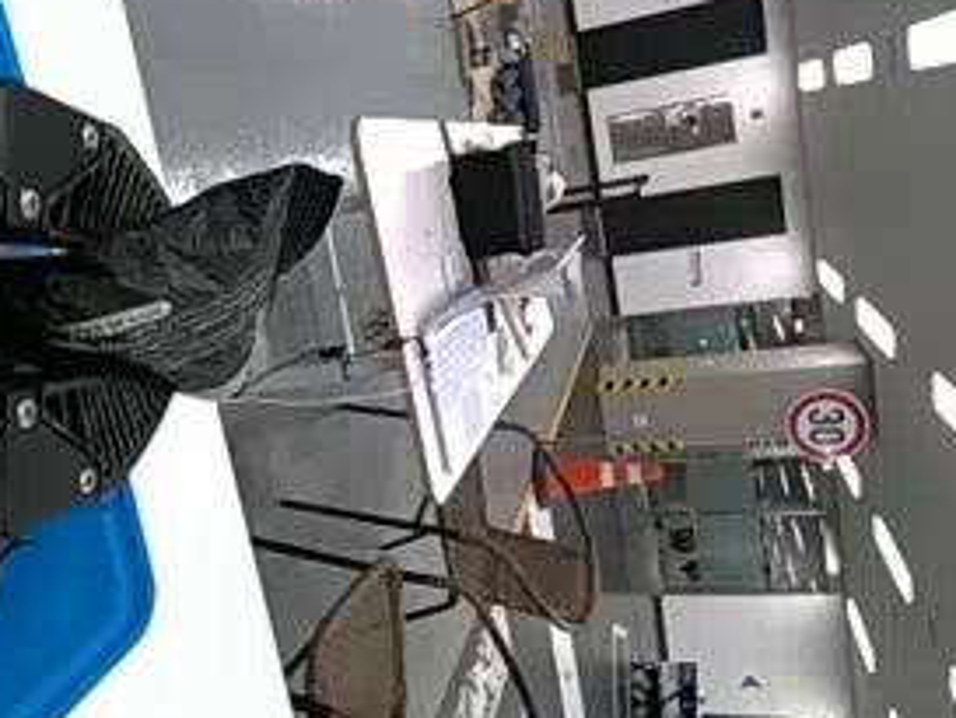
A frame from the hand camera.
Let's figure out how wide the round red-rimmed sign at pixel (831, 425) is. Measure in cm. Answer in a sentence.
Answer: The true width of the round red-rimmed sign at pixel (831, 425) is 48 cm.
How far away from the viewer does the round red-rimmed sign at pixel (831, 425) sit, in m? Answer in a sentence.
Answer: The distance from the camera to the round red-rimmed sign at pixel (831, 425) is 4.53 m.
